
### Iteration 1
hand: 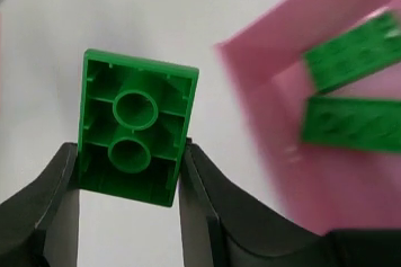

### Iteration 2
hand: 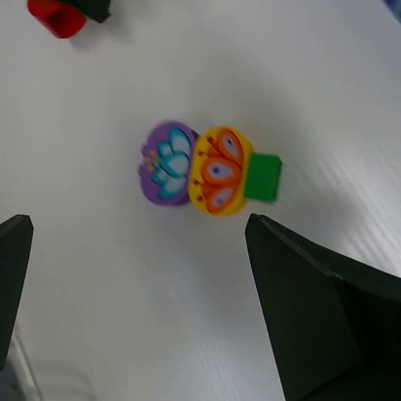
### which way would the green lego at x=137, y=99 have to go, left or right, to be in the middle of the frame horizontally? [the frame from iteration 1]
Right

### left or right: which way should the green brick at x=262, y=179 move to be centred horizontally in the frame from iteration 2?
Left

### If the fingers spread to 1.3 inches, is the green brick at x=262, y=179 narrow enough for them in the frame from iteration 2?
Yep

